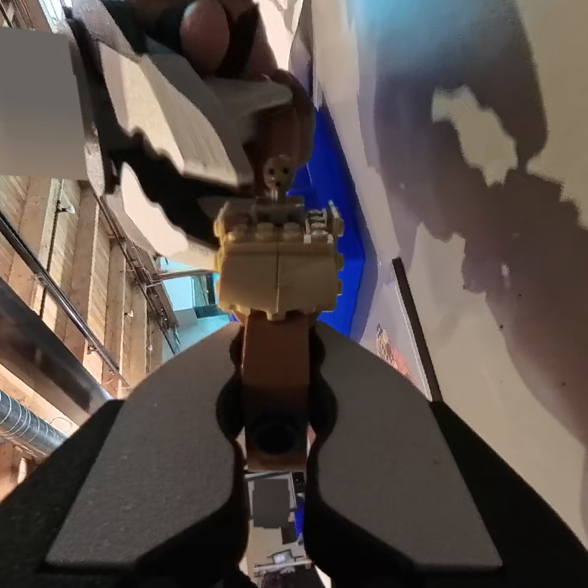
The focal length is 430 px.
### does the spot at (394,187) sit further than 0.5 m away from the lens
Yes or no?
No.

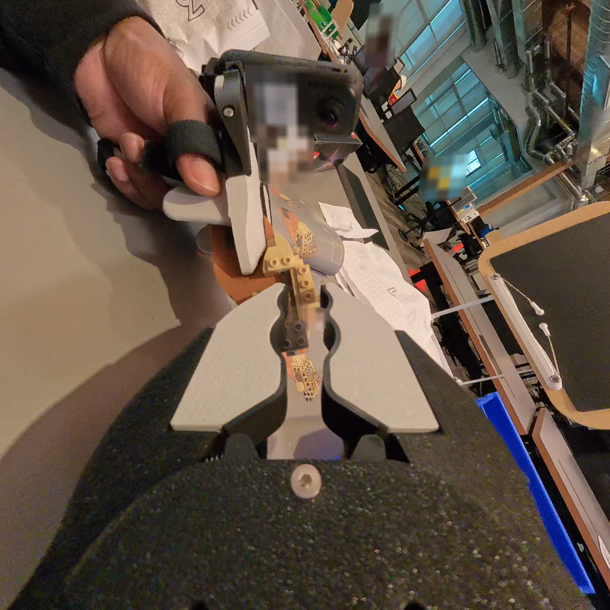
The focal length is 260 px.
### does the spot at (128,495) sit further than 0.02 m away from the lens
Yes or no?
Yes.

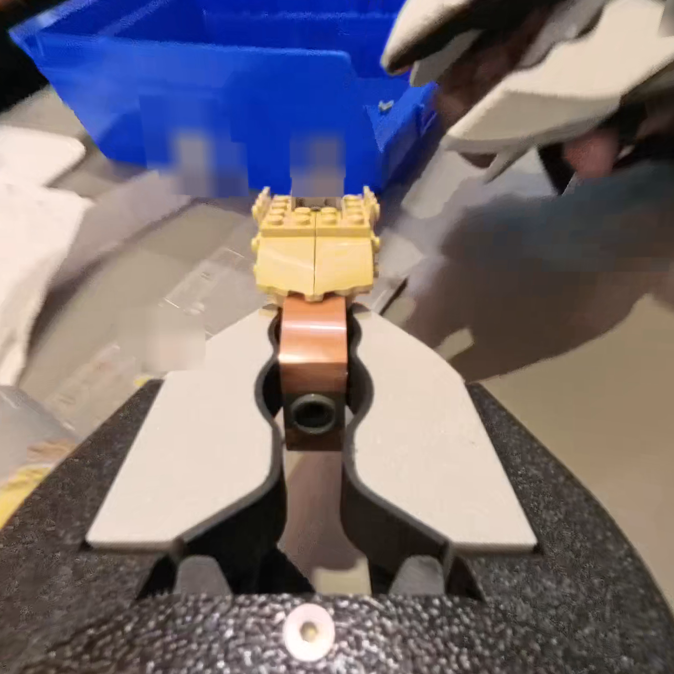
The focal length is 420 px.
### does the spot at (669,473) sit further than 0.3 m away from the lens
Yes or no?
No.

